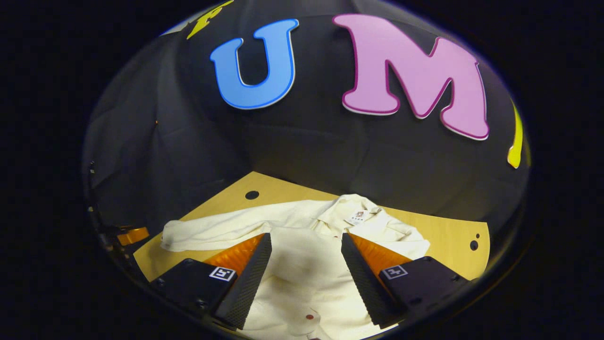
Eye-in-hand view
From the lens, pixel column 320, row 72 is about 26.2 cm away.
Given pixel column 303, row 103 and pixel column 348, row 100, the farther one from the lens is pixel column 303, row 103.
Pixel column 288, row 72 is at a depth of 28.7 cm.
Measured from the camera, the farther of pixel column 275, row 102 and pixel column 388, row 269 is pixel column 275, row 102.
